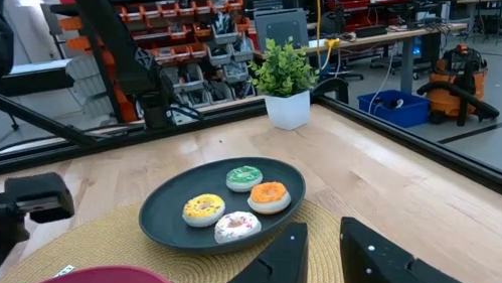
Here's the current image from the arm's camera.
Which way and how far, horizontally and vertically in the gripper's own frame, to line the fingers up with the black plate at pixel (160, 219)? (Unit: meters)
left 0.165 m, then down 0.127 m
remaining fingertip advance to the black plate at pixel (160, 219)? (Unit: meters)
about 0.241 m
